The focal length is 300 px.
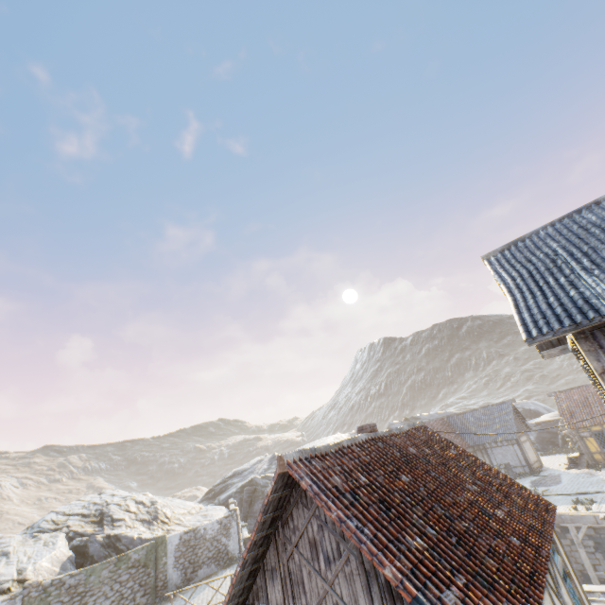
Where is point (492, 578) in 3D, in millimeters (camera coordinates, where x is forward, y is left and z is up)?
(5156, -3231, -4697)

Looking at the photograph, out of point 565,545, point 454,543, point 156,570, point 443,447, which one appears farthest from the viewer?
point 156,570

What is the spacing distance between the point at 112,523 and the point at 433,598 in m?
29.4

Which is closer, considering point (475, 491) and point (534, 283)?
point (534, 283)

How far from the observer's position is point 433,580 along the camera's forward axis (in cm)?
461

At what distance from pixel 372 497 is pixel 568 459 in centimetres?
3039

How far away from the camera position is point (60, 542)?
63.2 ft

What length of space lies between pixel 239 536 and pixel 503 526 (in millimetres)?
22808

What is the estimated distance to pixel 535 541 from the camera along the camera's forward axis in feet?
22.2

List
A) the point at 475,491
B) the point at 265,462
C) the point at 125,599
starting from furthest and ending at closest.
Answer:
the point at 265,462
the point at 125,599
the point at 475,491

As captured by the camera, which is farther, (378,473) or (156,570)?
(156,570)

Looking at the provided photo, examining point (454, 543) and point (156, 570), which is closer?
point (454, 543)

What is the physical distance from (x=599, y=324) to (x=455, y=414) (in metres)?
32.0

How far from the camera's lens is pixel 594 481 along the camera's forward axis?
67.2 ft

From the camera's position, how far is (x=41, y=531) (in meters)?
21.7

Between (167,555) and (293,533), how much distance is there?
62.7ft

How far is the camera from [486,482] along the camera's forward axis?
8781 millimetres

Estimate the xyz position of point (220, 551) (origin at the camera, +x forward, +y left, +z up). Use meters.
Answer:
(21.80, 5.89, -17.95)

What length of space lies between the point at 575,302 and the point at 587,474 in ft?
85.9

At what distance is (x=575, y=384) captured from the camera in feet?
214

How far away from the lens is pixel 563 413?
25.8 m

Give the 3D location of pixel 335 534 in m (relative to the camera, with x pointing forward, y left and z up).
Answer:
(5.85, -0.63, -4.49)

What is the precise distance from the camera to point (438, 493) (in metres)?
7.10
